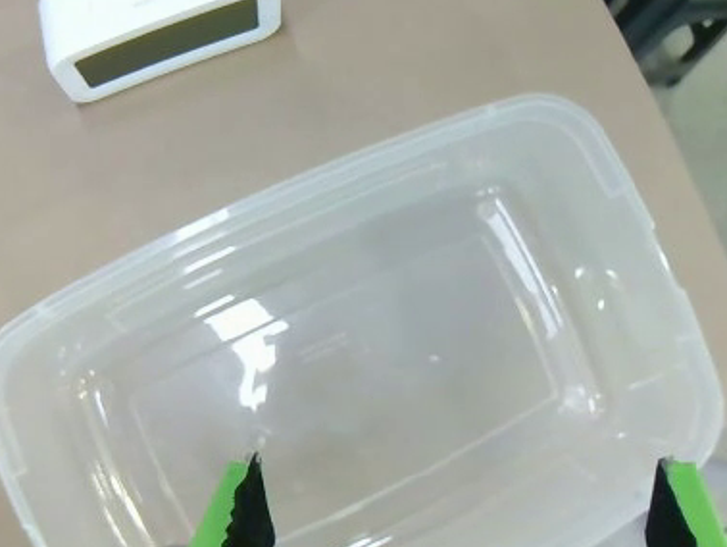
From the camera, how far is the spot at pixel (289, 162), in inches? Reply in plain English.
Looking through the camera, the spot at pixel (289, 162) is about 16 in away.
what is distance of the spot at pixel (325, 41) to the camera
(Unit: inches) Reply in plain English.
The estimated depth of the spot at pixel (325, 41) from the camera is 17 in.
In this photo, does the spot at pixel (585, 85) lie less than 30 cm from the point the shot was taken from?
No.
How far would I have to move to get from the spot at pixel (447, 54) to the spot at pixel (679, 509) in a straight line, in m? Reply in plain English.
A string stretched from the spot at pixel (447, 54) to the spot at pixel (679, 509) would measure 0.37 m.
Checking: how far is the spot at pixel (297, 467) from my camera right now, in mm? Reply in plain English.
Relative to the camera, the spot at pixel (297, 467) sits at a depth of 388 mm.
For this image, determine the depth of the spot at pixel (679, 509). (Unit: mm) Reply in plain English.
The distance from the camera to the spot at pixel (679, 509) is 107 mm.
